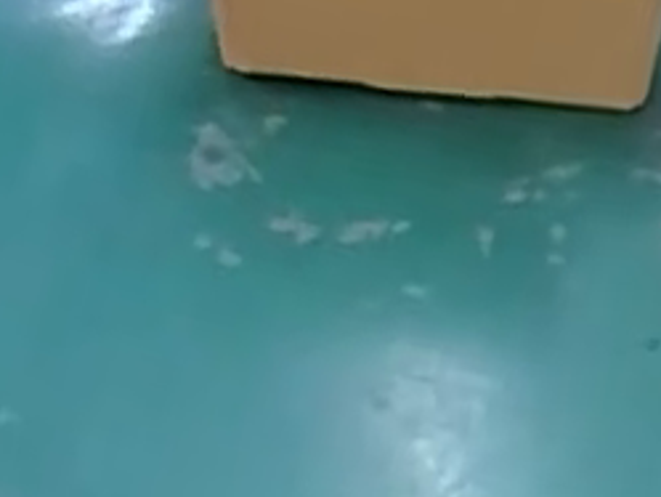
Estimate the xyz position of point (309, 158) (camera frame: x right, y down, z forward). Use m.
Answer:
(-0.006, -0.027, 0.505)

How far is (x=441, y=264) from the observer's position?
473 mm

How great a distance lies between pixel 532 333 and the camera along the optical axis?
453 mm

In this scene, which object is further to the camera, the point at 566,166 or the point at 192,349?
the point at 566,166

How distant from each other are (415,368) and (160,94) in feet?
0.48

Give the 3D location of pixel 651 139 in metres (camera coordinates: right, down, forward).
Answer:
(0.099, -0.034, 0.517)

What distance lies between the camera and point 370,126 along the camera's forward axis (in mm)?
521

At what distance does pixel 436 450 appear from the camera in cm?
42.1

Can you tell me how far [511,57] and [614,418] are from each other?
13.5 cm

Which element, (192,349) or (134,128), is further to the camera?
(134,128)

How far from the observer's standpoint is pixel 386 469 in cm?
41.7

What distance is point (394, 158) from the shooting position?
0.51 metres

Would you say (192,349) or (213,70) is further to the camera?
(213,70)

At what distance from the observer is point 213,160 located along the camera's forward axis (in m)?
0.50

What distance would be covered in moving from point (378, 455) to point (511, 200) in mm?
107

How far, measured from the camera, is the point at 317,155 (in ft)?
1.66

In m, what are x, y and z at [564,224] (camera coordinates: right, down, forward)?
(0.068, -0.007, 0.485)

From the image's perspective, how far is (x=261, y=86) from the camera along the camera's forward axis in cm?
53.5

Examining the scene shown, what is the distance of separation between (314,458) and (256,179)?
0.11 m

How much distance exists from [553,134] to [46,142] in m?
0.16
